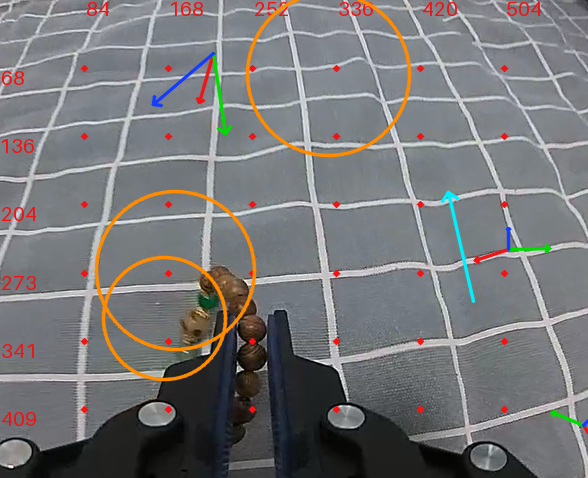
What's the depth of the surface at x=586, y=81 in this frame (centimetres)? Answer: 29.1 cm
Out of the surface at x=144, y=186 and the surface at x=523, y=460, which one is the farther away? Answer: the surface at x=144, y=186
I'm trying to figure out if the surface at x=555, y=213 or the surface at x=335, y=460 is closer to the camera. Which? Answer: the surface at x=335, y=460
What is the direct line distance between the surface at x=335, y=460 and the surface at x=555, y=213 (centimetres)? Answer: 20.3 cm
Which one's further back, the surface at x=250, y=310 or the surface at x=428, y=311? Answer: the surface at x=428, y=311
